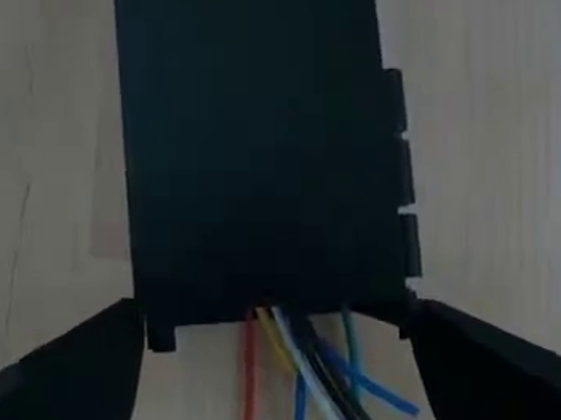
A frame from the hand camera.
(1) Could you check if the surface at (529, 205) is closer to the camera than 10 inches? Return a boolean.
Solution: true
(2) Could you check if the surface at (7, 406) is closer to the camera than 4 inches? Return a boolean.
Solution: true
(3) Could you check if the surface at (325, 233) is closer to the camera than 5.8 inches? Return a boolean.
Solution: true
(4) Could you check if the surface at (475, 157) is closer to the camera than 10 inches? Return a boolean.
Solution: true
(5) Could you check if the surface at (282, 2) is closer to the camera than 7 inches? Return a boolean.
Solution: true
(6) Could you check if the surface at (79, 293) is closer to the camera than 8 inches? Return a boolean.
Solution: true
